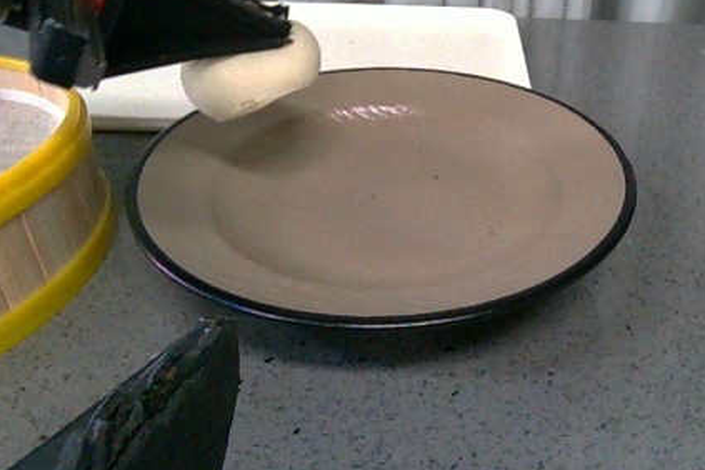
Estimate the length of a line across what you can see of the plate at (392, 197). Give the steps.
Real span ≈ 20.8 cm
Edge pixels: (127, 198), (634, 198)
Span in the image = 634 − 127 = 507 px
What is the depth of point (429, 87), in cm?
38.4
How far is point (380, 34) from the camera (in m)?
0.620
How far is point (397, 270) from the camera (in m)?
0.286
